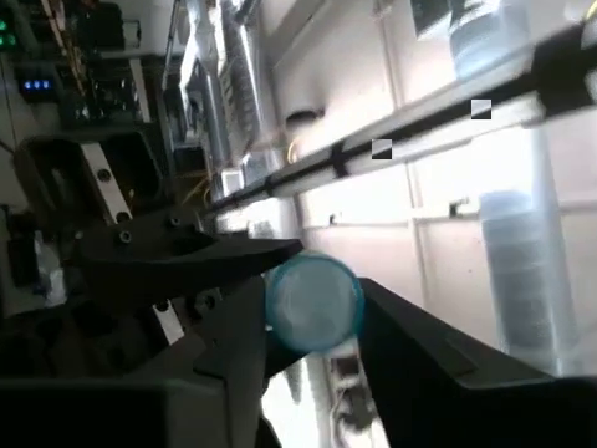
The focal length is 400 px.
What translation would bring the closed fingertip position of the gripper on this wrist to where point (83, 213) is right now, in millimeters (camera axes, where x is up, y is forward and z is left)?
(25, 54, 94)

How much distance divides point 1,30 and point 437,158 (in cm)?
427.4

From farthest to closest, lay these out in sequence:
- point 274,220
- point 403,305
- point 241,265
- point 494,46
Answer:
point 274,220 > point 494,46 > point 241,265 > point 403,305

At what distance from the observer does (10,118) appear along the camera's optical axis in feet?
14.161

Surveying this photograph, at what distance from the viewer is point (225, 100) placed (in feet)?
16.962

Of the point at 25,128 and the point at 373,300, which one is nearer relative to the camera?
the point at 373,300

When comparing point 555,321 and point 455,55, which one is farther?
point 455,55

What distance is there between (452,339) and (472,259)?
276.8cm

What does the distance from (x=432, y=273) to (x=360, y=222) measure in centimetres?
89.6

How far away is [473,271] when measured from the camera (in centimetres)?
261.7

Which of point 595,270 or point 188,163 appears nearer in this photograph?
point 595,270

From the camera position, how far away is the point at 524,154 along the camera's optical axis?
66.84 inches

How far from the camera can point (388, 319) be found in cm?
8.1

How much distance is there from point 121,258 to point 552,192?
193.9 cm

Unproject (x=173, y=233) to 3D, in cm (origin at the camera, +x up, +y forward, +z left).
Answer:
(-0.4, 16.5, 5.2)

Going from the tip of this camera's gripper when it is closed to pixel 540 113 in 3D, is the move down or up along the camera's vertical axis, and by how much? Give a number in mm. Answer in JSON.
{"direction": "up", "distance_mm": 351}

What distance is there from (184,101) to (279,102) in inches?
66.82

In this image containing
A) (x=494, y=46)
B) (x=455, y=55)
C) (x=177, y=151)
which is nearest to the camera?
(x=494, y=46)

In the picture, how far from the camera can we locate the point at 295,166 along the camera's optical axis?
2832 mm

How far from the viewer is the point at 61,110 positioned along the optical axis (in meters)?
5.017

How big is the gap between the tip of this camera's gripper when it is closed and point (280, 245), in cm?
2.7

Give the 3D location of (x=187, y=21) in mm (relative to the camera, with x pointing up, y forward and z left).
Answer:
(2700, 5296, 1490)

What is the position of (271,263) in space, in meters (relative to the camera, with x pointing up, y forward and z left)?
(-0.012, 0.126, 0.009)

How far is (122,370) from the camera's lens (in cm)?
15.9

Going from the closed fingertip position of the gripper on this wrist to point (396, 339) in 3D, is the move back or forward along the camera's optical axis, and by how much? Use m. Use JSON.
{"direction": "back", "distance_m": 0.031}

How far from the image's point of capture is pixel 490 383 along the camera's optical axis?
0.055 meters

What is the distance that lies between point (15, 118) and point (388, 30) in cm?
424.7
